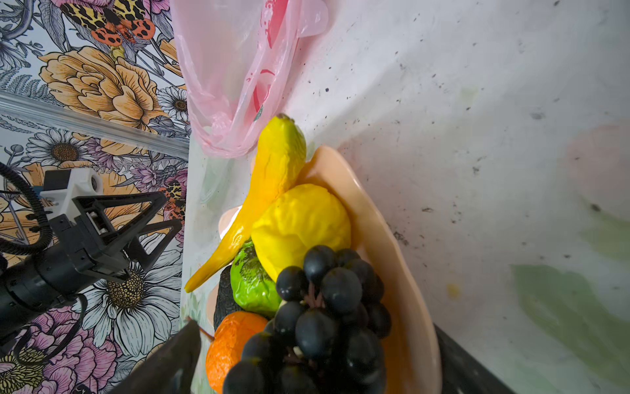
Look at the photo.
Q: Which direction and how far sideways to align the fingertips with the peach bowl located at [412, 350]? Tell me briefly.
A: Should be 4.4 cm to the right.
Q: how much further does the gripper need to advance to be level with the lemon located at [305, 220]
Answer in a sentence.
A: I'd say 5.0 cm.
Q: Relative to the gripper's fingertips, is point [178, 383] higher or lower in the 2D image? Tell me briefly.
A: In the 2D image, point [178, 383] appears lower than the gripper's fingertips.
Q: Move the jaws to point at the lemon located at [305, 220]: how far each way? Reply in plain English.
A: Needs 0.0 cm to the left and 2.4 cm up to point at the lemon located at [305, 220].
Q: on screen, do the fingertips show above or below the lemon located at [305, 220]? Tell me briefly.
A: The fingertips appear below the lemon located at [305, 220] in the image.
